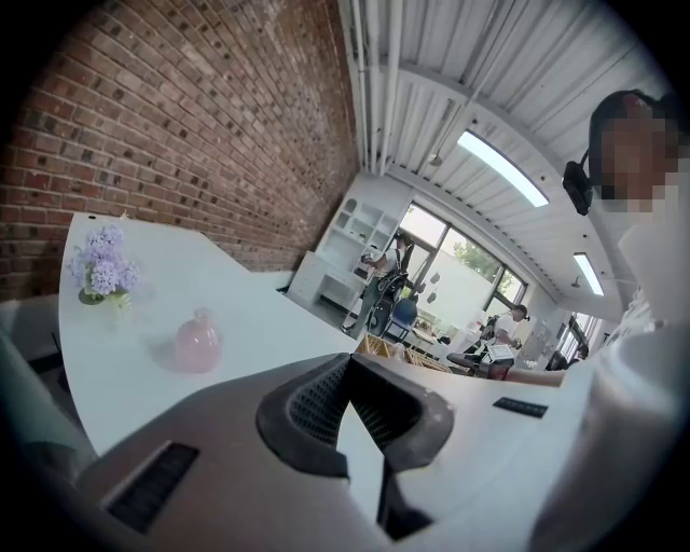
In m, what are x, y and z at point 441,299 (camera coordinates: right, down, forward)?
(1.918, 0.535, 3.088)

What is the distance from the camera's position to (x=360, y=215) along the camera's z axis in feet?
8.609

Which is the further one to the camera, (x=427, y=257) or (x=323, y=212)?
(x=427, y=257)

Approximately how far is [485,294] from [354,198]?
341.9cm

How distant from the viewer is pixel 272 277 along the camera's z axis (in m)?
1.968

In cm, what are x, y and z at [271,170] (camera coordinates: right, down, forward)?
(-59.7, -79.3, 106.9)

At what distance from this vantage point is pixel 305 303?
238.5cm

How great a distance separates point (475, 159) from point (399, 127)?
1113 millimetres

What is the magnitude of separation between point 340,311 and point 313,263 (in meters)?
1.113

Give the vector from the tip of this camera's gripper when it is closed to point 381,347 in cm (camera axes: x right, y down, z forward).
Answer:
(8.6, 16.1, 33.1)

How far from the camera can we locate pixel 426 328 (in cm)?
286.8

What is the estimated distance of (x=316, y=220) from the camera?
2340 mm

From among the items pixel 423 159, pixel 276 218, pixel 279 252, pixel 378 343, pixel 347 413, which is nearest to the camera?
pixel 347 413

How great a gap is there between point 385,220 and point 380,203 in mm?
470

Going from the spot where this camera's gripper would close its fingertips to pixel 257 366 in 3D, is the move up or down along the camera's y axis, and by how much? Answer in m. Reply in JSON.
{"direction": "down", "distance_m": 0.128}

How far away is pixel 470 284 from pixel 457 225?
1.260 meters

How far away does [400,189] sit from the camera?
2.767 metres

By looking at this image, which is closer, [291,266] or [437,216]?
[291,266]

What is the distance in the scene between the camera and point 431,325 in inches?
118.88

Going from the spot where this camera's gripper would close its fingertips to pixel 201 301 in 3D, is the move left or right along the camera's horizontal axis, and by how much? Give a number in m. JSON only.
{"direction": "left", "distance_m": 0.373}

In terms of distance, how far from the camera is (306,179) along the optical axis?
1.560m

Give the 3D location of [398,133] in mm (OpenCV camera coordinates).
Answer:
(718, -2031, 1873)

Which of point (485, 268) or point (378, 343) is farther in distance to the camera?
point (485, 268)

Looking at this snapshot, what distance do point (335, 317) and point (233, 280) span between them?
7.258ft

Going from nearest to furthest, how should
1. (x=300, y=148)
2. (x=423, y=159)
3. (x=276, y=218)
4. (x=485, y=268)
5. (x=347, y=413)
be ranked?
(x=347, y=413)
(x=300, y=148)
(x=276, y=218)
(x=423, y=159)
(x=485, y=268)

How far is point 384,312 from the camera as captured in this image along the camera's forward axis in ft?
6.343

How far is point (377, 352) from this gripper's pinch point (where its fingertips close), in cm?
38.1
